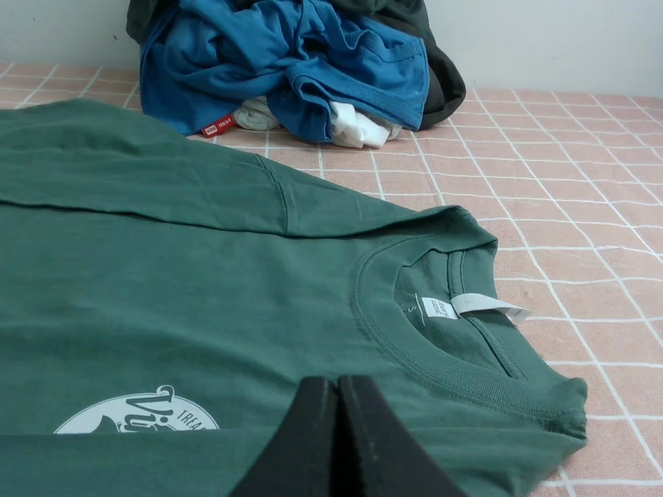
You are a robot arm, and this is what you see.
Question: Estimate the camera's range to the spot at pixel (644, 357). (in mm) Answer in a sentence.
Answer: The spot at pixel (644, 357) appears at a camera distance of 372 millimetres.

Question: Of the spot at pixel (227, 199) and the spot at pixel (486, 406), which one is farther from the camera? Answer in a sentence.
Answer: Between the spot at pixel (227, 199) and the spot at pixel (486, 406), the one that lies farther from the camera is the spot at pixel (227, 199).

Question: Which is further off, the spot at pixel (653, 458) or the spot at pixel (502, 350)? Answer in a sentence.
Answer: Of the spot at pixel (653, 458) and the spot at pixel (502, 350), the more distant from the viewpoint is the spot at pixel (502, 350).

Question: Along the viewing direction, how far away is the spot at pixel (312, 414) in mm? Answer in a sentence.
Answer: The distance from the camera to the spot at pixel (312, 414) is 96 millimetres.

